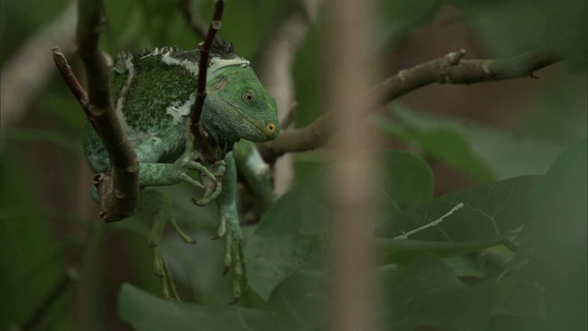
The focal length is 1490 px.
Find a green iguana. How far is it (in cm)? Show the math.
Position in the image: (172, 138)
Edge pixels: (177, 48), (177, 298)
Span in the image = 298 - 48 = 250 px
Physical span ≈ 11.5 cm
Distance from the camera = focal length · physical span / span in the image = 1490 · 11.5 / 250 = 68.5 cm
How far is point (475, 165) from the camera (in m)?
1.008
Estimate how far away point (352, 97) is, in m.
0.409
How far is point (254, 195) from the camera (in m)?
0.862
